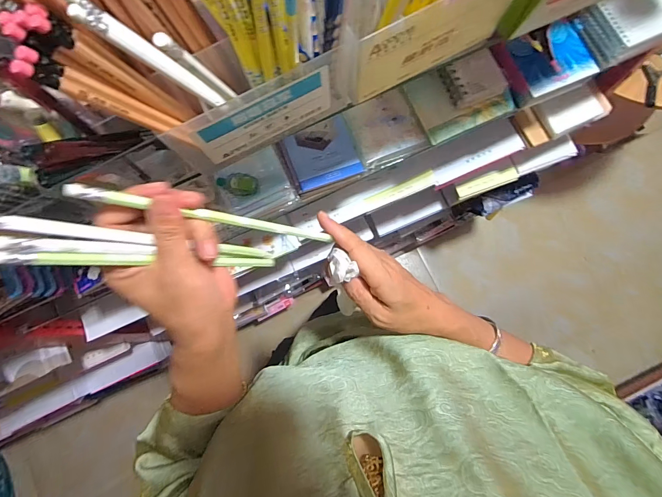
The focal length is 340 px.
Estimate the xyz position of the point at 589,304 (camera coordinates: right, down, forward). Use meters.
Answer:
(1.059, 0.228, 1.411)

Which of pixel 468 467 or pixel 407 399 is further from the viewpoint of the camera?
pixel 407 399

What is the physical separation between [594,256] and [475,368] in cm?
147.7

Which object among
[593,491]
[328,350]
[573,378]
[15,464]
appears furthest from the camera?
[15,464]

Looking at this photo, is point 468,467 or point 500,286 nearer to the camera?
point 468,467

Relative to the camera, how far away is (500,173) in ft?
2.59

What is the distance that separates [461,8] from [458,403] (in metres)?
0.33

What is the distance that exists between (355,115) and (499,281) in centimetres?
117.8

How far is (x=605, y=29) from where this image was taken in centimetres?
51.0

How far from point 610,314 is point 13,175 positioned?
1832 mm

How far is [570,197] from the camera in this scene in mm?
1386

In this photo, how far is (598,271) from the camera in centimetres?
141.7

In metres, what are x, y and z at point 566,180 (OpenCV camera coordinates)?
(0.927, -0.269, 1.353)

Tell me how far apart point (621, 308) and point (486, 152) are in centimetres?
122.3

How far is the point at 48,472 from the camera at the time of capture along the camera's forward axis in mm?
1291

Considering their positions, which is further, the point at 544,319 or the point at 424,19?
the point at 544,319

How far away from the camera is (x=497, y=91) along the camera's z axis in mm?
518

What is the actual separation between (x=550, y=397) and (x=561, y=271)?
56.02 inches

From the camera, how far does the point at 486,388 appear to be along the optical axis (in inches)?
11.19

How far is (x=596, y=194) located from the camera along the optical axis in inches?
53.82

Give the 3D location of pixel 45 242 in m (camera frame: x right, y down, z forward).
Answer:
(-0.158, -0.003, 0.191)

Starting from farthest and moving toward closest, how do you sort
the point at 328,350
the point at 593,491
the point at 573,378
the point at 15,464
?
1. the point at 15,464
2. the point at 328,350
3. the point at 573,378
4. the point at 593,491

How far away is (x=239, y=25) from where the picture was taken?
9.14 inches
